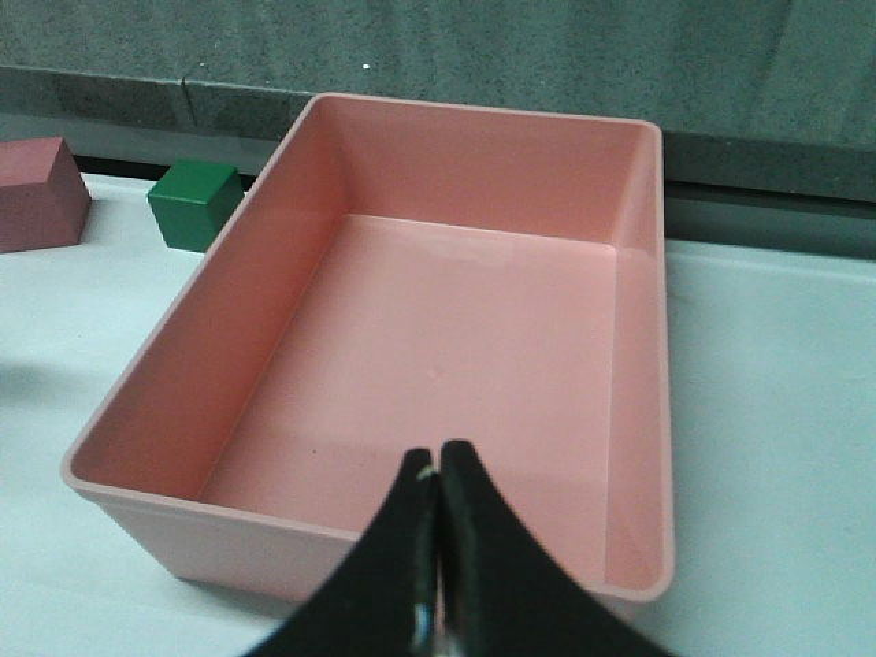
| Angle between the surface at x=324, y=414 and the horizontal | 0° |
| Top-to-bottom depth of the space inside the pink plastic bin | 9.7 centimeters |
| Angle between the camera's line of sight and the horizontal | 47° |
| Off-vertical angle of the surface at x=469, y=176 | 2° |
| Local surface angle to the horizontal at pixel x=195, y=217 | 87° |
